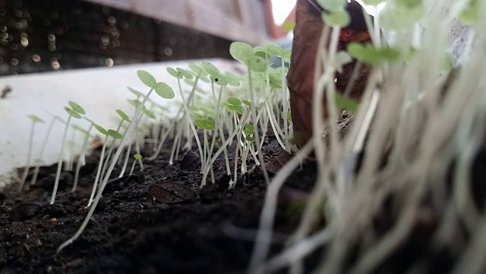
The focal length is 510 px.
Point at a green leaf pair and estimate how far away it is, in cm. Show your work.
Position in the image: (372, 53)
Endpoints: (348, 50), (399, 56)
Apparent span = sqrt((399 - 348)**2 + (56 - 50)**2) = 51 px
Physical span ~ 1.0 cm
Distance from the camera = focal length * physical span / apparent span = 510 * 1.0 / 51 = 10.0 cm
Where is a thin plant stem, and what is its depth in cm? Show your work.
Position in the image: (60, 161)
Endpoints: (51, 204), (70, 115)
Apparent span = sqrt((70 - 51)**2 + (204 - 115)**2) = 91 px
Physical span ~ 3.1 cm
Distance from the camera = focal length * physical span / apparent span = 510 * 3.1 / 91 = 17.4 cm
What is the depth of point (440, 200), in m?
0.10
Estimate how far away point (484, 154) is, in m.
0.10
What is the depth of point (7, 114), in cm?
22.5
